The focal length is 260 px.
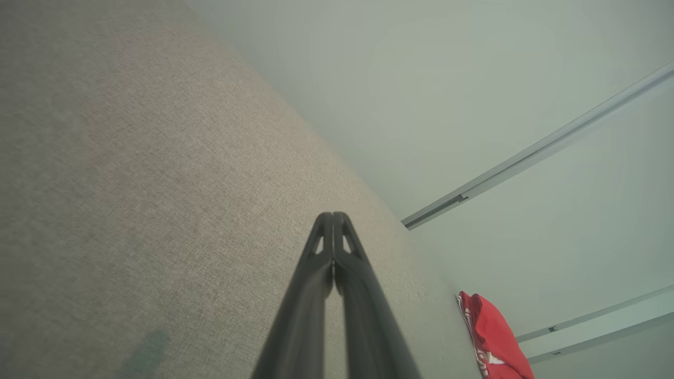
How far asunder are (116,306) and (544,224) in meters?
1.170

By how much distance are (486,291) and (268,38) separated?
127.1cm

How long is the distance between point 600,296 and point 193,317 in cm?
156.0

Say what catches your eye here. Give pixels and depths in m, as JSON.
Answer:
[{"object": "garment", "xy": [495, 339], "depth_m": 0.527}]

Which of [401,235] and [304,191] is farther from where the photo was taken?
[401,235]

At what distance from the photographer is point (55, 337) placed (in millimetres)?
114

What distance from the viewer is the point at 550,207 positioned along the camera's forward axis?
0.878 metres

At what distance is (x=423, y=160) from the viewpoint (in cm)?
82.6

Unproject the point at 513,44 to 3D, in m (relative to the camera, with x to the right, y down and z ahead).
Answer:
(0.438, -0.347, 0.622)

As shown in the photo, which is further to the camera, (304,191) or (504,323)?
(504,323)

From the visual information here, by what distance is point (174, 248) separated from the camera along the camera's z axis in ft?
0.576

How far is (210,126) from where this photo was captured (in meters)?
0.261

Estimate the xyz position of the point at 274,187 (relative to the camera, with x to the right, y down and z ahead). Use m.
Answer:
(-0.067, 0.003, 0.287)

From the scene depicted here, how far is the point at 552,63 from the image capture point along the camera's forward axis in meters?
0.631

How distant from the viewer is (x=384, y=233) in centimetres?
44.9

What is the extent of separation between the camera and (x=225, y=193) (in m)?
0.230

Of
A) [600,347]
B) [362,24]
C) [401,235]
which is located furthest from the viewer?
[600,347]

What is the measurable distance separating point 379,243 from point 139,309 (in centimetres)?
32.1
